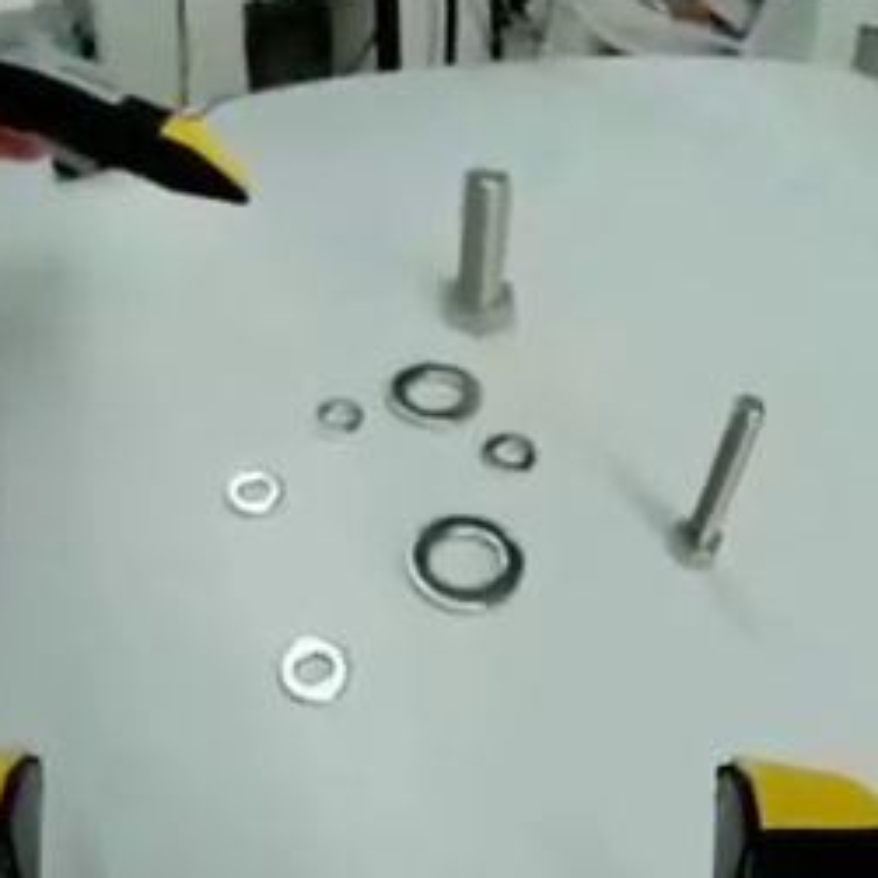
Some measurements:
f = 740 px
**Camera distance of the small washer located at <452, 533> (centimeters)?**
around 23.1 cm

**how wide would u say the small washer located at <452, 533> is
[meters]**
around 0.035 m

